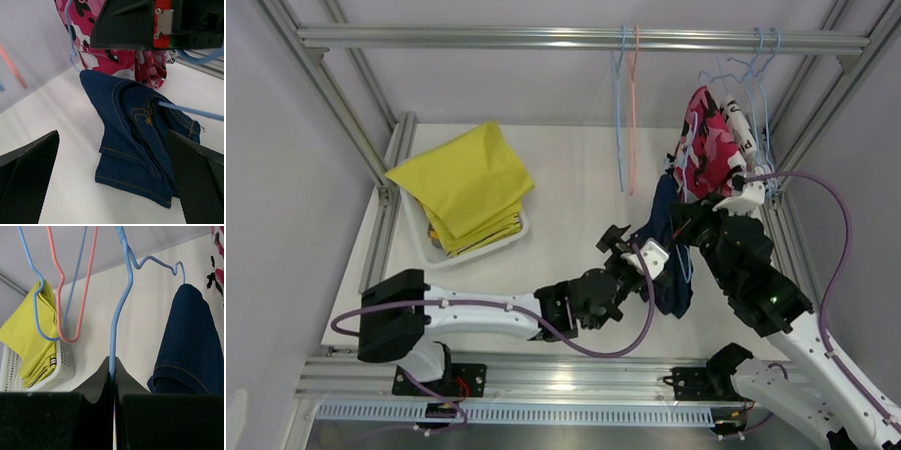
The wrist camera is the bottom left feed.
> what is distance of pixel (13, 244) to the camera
Around 69.8 centimetres
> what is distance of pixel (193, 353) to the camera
Around 22.1 centimetres
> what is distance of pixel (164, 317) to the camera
Around 49.2 centimetres
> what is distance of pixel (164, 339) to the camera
Around 23.9 centimetres
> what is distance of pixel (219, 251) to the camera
Around 31.5 centimetres
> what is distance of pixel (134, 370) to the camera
Around 47.1 centimetres
